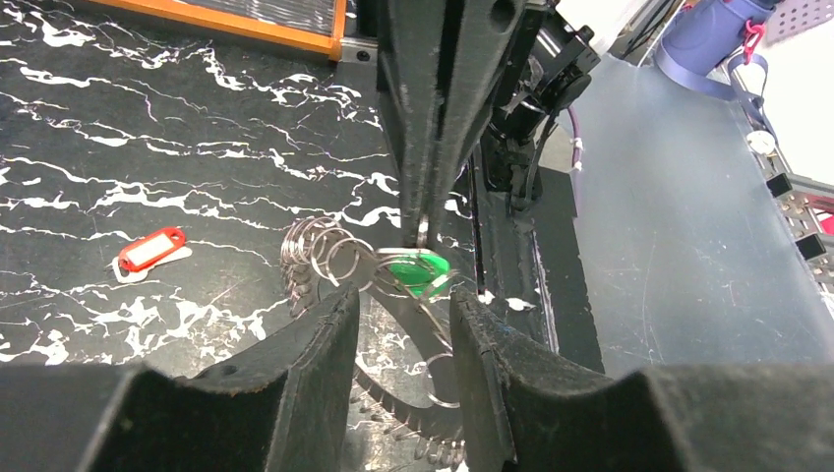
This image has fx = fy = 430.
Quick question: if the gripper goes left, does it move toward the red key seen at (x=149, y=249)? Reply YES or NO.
YES

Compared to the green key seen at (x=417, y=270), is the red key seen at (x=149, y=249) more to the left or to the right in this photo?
left

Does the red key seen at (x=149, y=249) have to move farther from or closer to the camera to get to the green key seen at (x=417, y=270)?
closer

